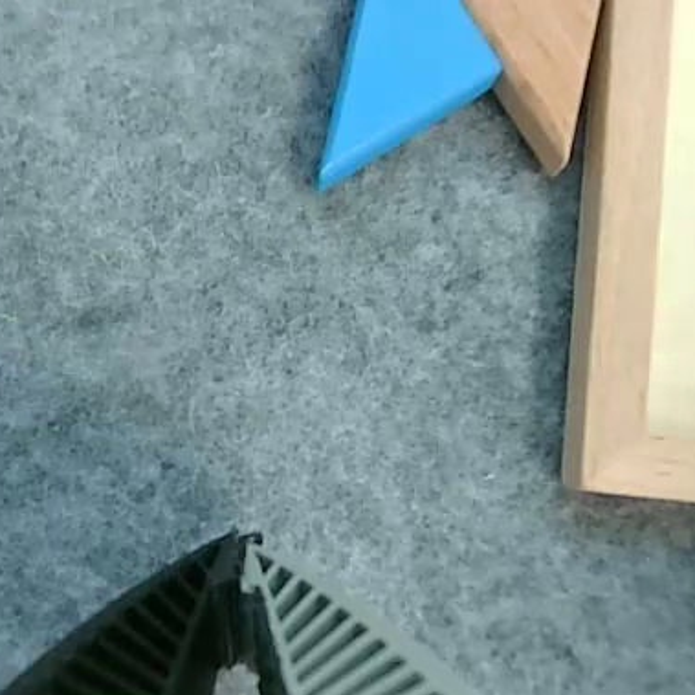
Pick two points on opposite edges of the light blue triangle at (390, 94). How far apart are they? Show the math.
Real size ≈ 1.8 cm
Endpoints: (352, 32), (414, 132)
Apparent size = √((414 - 352)² + (132 - 32)²) = 118 px
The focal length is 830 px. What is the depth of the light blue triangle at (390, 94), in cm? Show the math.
Distance from the camera = focal length · real size / apparent size = 830 · 1.8 / 118 = 12.7 cm
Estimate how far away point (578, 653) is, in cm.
13.5
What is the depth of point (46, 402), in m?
0.135
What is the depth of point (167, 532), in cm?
13.4
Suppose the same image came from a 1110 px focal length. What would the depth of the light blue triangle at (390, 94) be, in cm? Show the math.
Distance from the camera = focal length · real size / apparent size = 1110 · 1.8 / 118 = 16.9 cm
